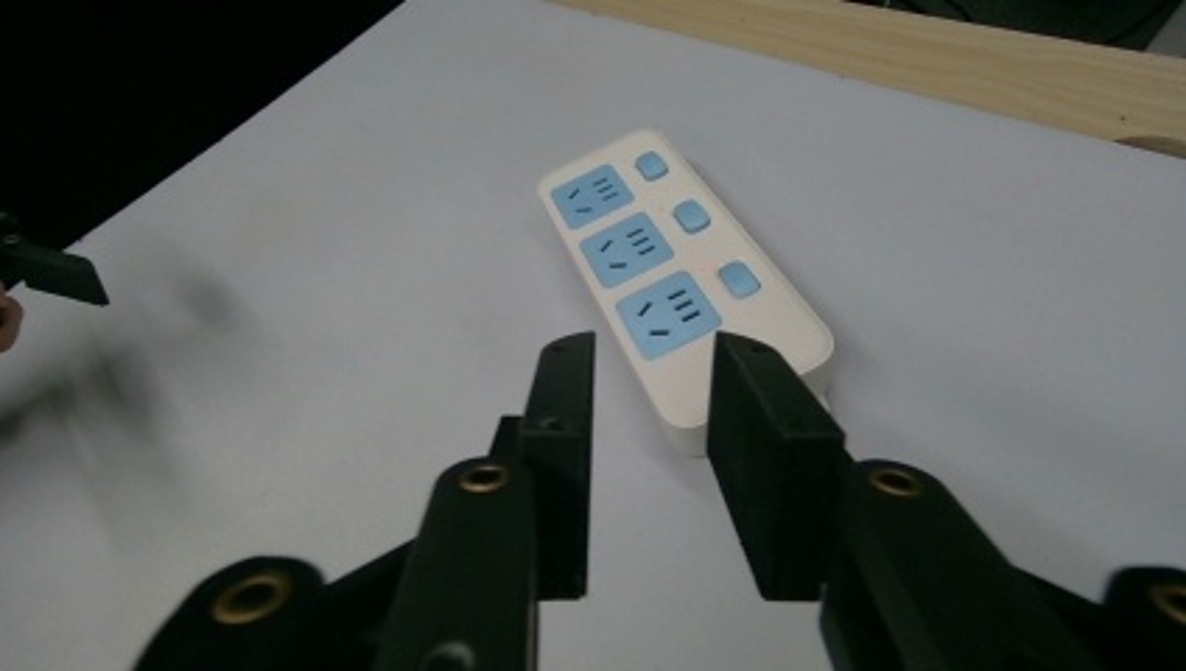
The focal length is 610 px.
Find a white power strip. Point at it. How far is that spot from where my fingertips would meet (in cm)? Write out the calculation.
Where the fingertips would meet: pixel (640, 370), depth ≈ 11.2 cm
White power strip: pixel (686, 283), depth ≈ 25.4 cm
Ahead = object depth - fingertip depth = 25.4 - 11.2 = 14.2 cm
Right of the fingertips ≈ 3.1 cm
Down from the fingertips ≈ -2.8 cm
Straight-line distance = √(ahead² + right² + down²) = √(14.2² + 3.1² + (-2.8)²) = 14.8 cm
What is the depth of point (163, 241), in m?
0.437
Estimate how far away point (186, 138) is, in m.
0.547
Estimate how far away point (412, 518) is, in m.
0.261
